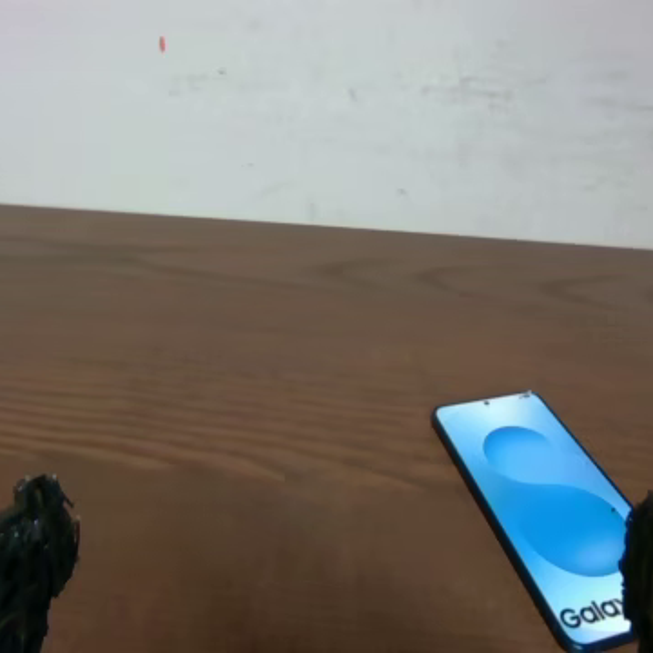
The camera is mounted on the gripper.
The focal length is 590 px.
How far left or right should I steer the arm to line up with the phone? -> Right: 0.108 metres.
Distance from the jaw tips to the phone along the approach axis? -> 0.162 metres.
